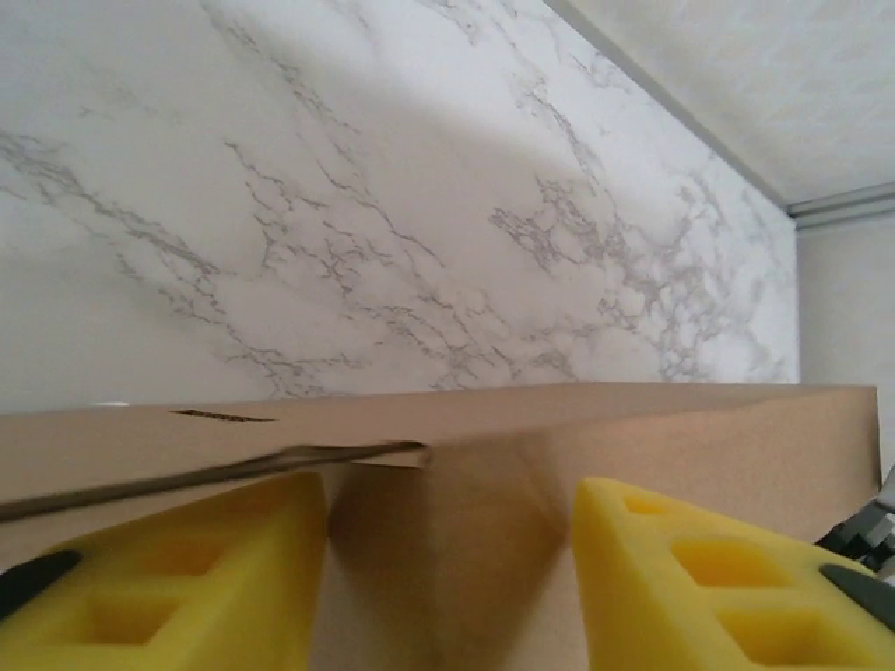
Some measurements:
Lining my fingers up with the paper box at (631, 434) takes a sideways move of 0.04 m to the right.
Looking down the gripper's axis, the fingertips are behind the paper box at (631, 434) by 0.02 m.
